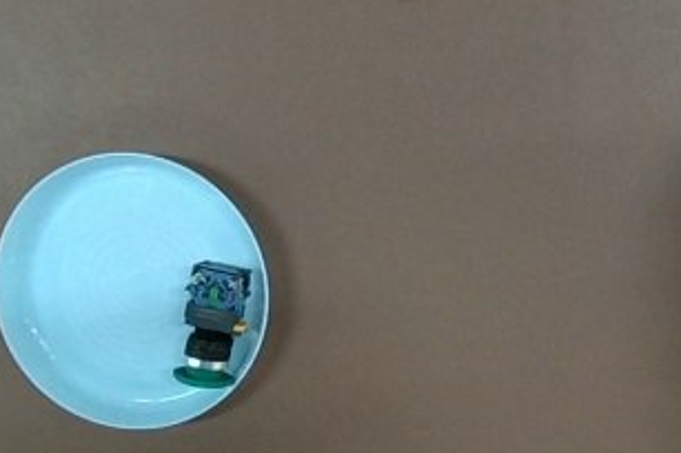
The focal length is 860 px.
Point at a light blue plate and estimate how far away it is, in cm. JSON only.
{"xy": [103, 243], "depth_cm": 57.5}
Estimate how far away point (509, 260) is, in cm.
56.7
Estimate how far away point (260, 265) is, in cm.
56.0
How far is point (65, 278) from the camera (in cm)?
57.8
